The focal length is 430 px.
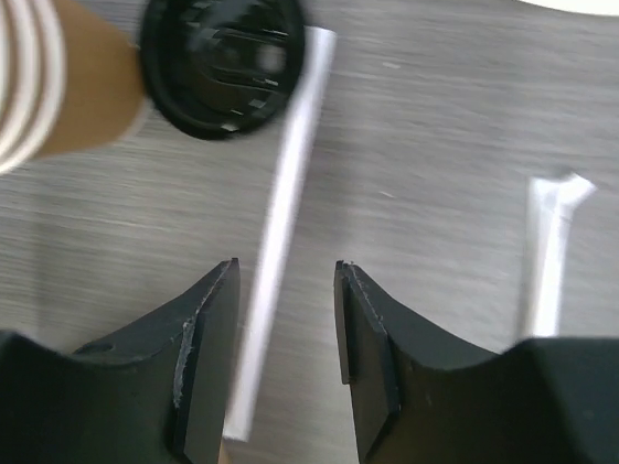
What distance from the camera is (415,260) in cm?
23.1

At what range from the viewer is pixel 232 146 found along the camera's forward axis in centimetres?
23.5

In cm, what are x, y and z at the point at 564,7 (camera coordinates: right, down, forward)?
(11.6, -10.3, 19.6)

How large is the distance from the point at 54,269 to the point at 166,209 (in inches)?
3.49

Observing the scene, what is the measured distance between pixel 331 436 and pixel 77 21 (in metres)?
0.25

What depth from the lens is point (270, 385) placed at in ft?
0.85

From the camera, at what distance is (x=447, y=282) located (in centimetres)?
23.0

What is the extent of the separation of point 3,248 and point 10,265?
0.01 m

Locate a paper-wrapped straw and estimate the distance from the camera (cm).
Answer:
[286,196], 23.5 cm

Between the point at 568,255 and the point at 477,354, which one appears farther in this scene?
the point at 568,255

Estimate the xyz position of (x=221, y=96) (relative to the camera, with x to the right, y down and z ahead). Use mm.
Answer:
(-47, -72, 227)

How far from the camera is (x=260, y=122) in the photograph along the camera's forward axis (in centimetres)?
21.2

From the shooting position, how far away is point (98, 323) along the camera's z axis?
10.62 inches

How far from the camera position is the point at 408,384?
0.06 metres

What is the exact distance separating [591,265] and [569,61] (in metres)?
0.10

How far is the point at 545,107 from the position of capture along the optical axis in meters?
0.21
